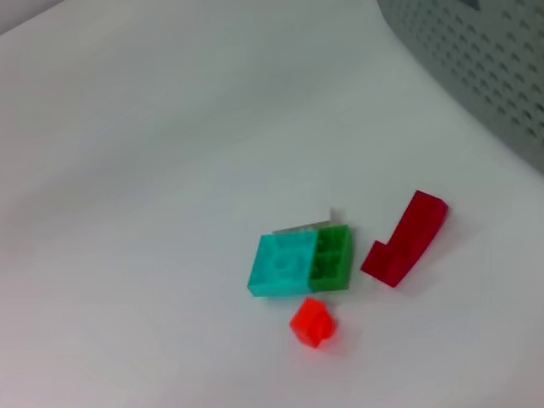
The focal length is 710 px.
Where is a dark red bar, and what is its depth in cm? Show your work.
Position in the image: (407, 238)
Edges: (375, 278), (438, 199)
Size in pixels = √((438 − 375)² + (278 − 199)²) = 101 px
True size ≈ 4.8 cm
Depth = focal length × true size ÷ size in pixels = 710 × 4.8 ÷ 101 = 33.7 cm
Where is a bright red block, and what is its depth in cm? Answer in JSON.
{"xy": [313, 322], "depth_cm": 31.3}
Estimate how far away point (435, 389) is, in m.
0.29
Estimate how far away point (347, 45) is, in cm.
47.0
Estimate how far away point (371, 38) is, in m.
0.46
